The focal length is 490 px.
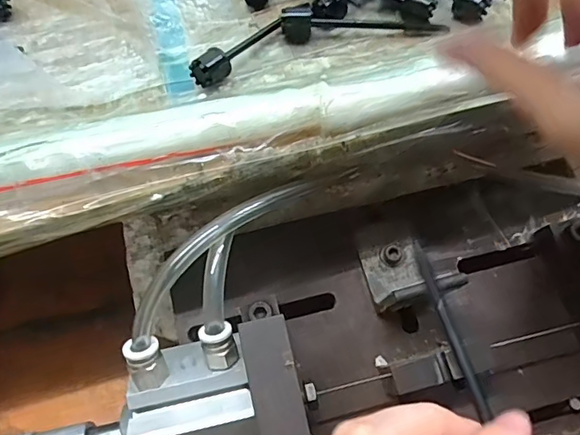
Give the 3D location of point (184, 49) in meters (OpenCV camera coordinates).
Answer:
(-0.056, -0.090, 0.265)

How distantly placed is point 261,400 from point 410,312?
0.112m

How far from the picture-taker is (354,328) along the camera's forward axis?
0.268 meters

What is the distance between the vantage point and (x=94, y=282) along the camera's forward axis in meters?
0.339

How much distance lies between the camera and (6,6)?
290 millimetres

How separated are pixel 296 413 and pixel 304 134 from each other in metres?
0.116

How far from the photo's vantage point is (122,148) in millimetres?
208

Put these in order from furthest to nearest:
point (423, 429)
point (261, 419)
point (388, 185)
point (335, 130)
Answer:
point (388, 185) > point (335, 130) > point (261, 419) > point (423, 429)

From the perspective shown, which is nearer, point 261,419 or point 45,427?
point 261,419

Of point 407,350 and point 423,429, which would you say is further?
point 407,350

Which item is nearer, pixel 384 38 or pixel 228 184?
pixel 228 184

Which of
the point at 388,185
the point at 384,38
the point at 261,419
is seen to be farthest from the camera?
the point at 388,185

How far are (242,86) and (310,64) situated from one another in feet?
0.121

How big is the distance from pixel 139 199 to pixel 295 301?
0.107 m

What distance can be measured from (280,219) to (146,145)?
0.114 metres

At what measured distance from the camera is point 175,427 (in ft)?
0.638

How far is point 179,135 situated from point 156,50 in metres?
0.078

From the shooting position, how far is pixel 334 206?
1.003 feet

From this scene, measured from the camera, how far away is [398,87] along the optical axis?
0.710 feet

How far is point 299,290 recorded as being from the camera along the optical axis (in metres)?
0.277

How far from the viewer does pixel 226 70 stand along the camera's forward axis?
24.1cm

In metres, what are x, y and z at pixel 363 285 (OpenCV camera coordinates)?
(0.041, 0.038, 0.274)

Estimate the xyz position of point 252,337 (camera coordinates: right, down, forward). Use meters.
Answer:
(-0.015, 0.048, 0.198)
